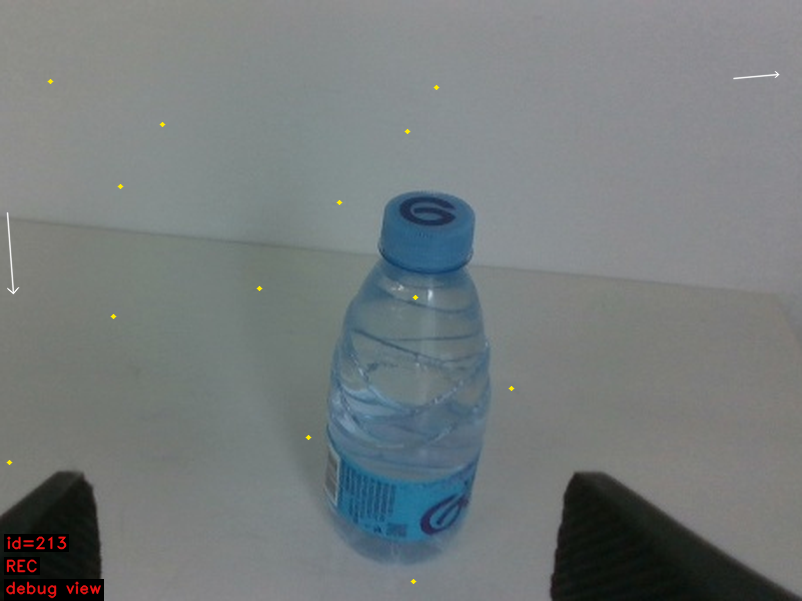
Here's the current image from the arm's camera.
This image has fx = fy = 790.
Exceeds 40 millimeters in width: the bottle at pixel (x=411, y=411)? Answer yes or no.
yes
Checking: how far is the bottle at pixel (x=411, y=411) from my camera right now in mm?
287 millimeters
